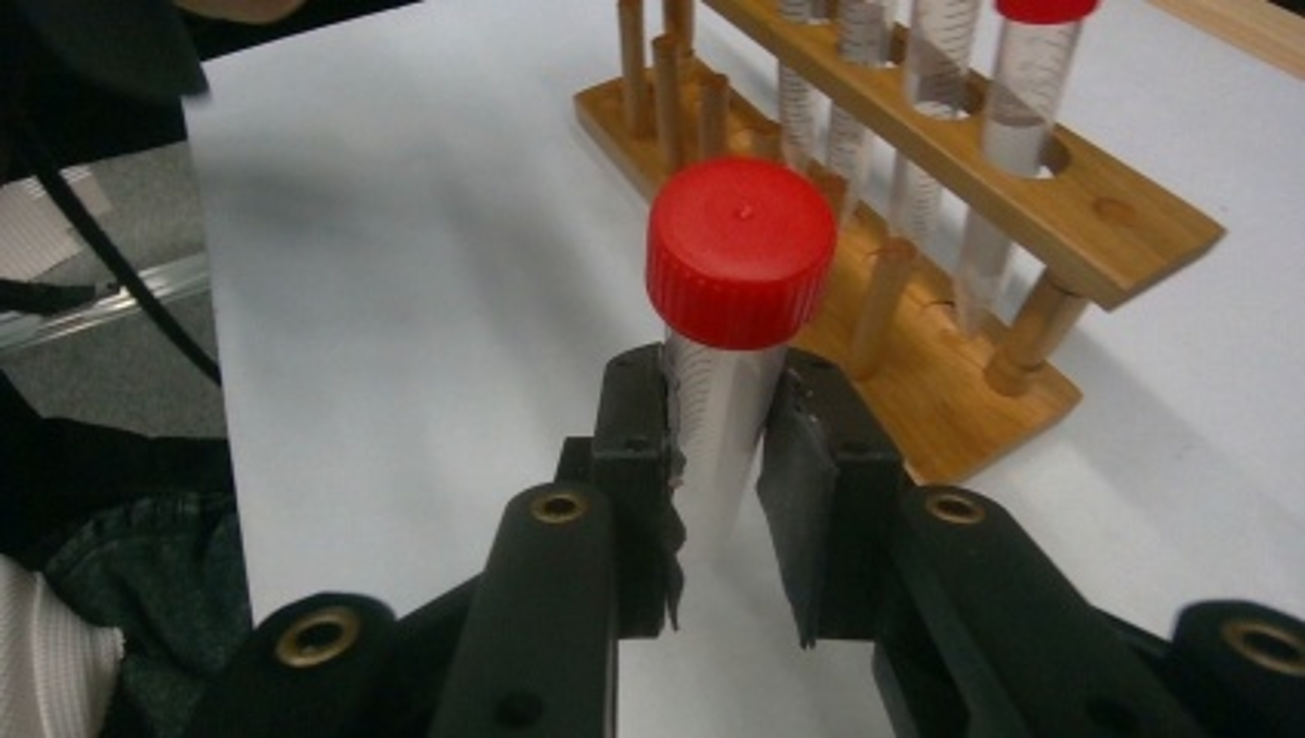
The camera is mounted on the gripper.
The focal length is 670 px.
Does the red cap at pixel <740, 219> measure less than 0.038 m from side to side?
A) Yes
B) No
A)
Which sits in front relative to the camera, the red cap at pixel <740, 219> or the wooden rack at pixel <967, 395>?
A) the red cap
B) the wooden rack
A)
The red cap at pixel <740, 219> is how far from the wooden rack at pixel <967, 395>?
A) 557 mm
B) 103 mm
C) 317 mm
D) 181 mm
D)
